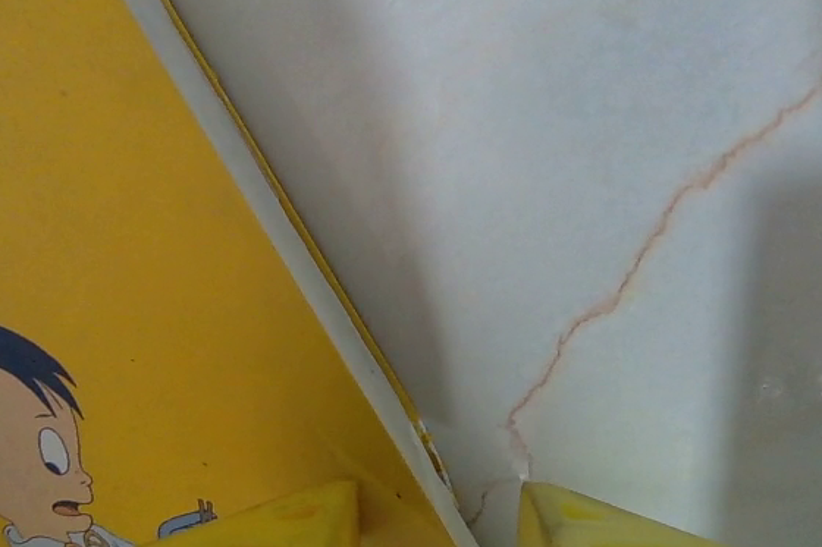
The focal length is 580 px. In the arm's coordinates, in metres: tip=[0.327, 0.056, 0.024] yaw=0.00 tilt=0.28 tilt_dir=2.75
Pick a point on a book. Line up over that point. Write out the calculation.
Book: at (175, 370)
Where the gripper would land: (439, 509)
Gap right in the image ≈ -0.044 m
Gap up in the image ≈ 0.021 m
Image right, in the arm's axes = (cos(yaw), sin(yaw)) = (cos(0.00), sin(0.00)) = (1.000, 0.000)
Image up, in the arm's axes = (-sin(yaw), cos(yaw)) = (0.000, 1.000)
Move = gap right · image right + gap up · image up = -0.044 · (1.000, 0.000) + 0.021 · (0.000, 1.000) = (-0.044, 0.021) m
Goal = tip + move = (0.327, 0.056) + (-0.044, 0.021) = (0.283, 0.077) m
Distance to move = √((-0.044)² + 0.021²) = 0.049 m
Lined up before the move (within 0.02 m)? 0.049 ≥ 0.02, so no
